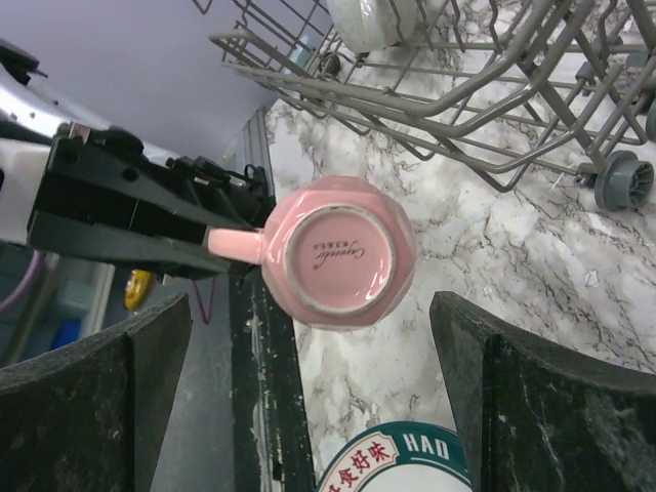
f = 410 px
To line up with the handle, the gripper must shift left.
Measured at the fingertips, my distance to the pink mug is 28mm.
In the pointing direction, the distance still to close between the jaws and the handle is 57mm.
